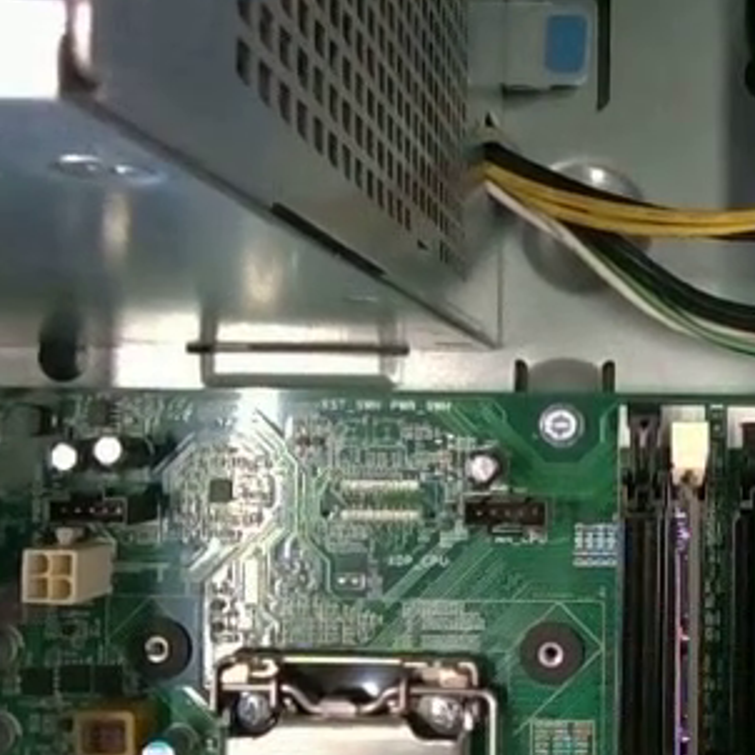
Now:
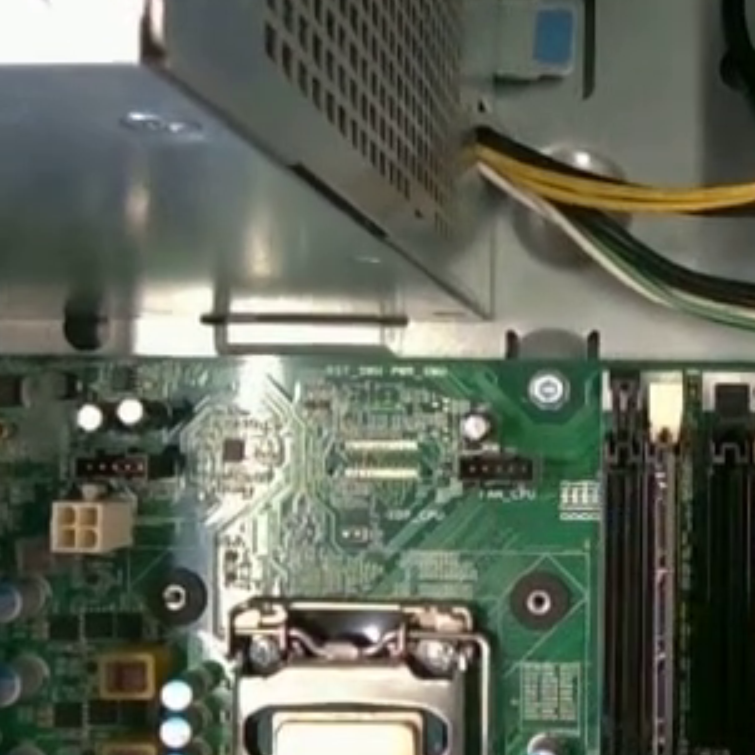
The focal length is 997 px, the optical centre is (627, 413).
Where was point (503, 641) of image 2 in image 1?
[512, 696]
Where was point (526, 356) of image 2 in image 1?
[536, 389]
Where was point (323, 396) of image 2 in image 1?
[318, 432]
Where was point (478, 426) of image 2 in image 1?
[486, 466]
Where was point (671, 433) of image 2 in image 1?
[695, 475]
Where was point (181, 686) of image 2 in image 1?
[163, 747]
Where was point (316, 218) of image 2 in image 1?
[303, 260]
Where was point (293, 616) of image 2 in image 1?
[285, 670]
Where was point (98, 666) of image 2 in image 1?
[74, 724]
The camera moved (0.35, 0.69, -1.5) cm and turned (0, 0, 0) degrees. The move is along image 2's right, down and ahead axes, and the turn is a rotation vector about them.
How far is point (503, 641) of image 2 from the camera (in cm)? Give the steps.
Match in image 1: (512, 696)
Lens distortion: small
With the camera's turn undone = (512, 696) rotated by (0, 0, 0) degrees = (512, 696)
Shift in y = 696 - 641 = 55 px
Pixels from centre = 696 - 413 = 283 px
Depth = (focal length · move down - pixels from centre · move ahead) / shift = (997 · 0.69 - 283 · (-1.5)) / 55 = (687.93 - (-424.5)) / 55 = 1112.43 / 55 = 20.2 cm
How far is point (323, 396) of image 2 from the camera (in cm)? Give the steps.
Match in image 1: (318, 432)
Lens distortion: small
With the camera's turn undone = (318, 432) rotated by (0, 0, 0) degrees = (318, 432)
Shift in y = 432 - 396 = 36 px
Pixels from centre = 432 - 413 = 19 px
Depth = (focal length · move down - pixels from centre · move ahead) / shift = (997 · 0.69 - 19 · (-1.5)) / 36 = (687.93 - (-28.5)) / 36 = 716.43 / 36 = 19.9 cm
